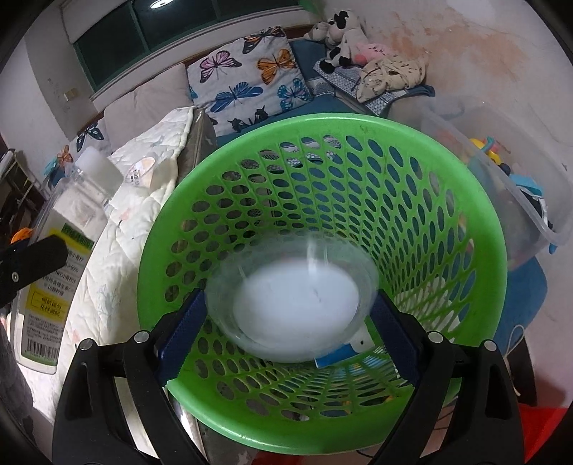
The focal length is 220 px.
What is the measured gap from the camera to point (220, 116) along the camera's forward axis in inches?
37.76

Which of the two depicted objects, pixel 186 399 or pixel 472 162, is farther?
pixel 472 162

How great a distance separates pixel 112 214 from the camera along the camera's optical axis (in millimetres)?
261

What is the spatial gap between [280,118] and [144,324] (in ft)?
3.456

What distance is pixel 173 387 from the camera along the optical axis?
9.0cm

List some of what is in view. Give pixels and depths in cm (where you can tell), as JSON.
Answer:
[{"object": "blurred clear lid", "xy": [294, 297]}, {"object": "basket", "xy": [476, 229], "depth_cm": 10.7}]

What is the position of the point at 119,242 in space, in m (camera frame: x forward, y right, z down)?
(0.215, -0.209, 0.014)

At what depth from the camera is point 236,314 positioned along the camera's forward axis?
110mm

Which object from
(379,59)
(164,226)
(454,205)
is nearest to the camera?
(454,205)

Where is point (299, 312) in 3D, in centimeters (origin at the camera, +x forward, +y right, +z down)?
(10.9, 0.6, 4.2)

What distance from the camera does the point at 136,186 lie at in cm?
25.0

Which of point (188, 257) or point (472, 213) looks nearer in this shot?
point (472, 213)

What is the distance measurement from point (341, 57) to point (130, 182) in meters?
1.042

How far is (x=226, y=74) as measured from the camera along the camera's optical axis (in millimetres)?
848

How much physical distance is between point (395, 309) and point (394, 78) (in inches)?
31.34

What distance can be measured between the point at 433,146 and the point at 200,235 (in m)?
0.233

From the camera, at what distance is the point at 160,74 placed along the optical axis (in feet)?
2.577

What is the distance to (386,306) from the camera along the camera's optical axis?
9.2 cm
